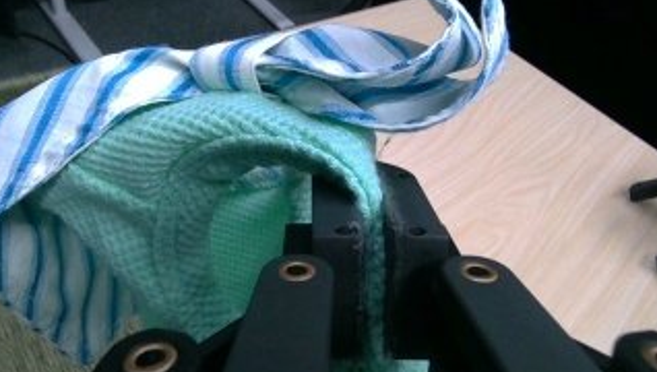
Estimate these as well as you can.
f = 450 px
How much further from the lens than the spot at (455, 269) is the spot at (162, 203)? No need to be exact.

28 mm

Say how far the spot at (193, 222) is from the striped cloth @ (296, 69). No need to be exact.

44 mm

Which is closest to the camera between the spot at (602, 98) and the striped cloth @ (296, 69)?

The striped cloth @ (296, 69)

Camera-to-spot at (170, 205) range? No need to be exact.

101 mm

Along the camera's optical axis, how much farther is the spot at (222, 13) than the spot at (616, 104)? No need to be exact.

546 mm

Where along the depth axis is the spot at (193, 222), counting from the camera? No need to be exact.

107 mm

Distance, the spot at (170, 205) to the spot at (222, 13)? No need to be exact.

1853 mm

